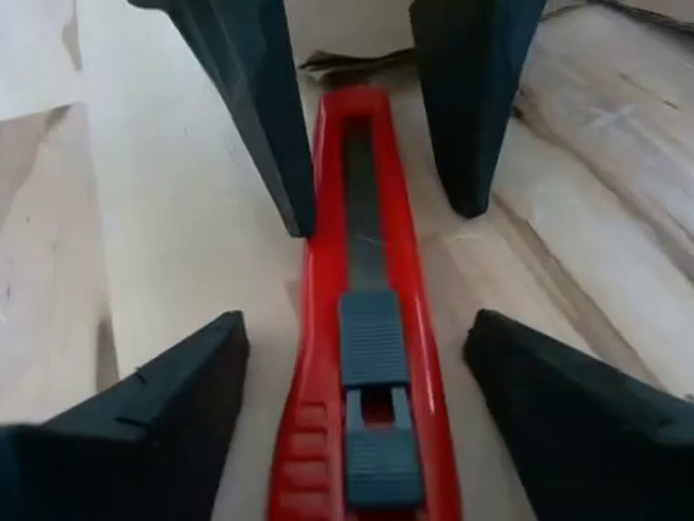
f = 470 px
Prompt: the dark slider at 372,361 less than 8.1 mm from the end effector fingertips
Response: No.

